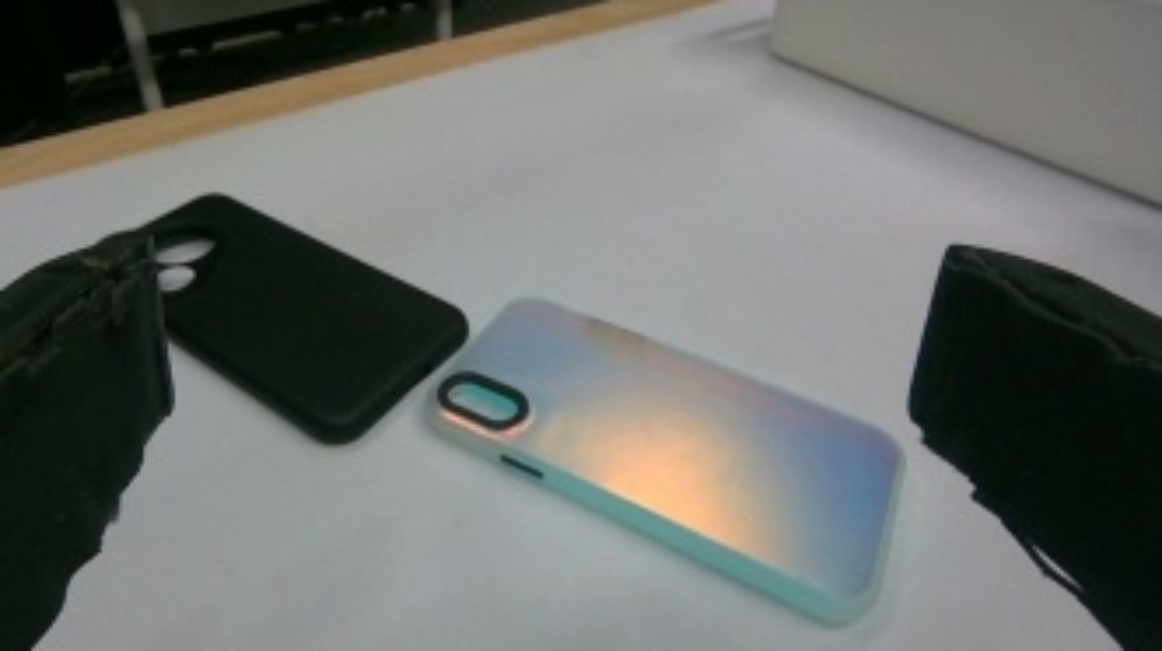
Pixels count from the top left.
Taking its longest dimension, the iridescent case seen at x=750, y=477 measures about 5.8 inches.
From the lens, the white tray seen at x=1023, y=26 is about 15.2 inches away.
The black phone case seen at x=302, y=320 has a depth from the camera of 11.7 inches.
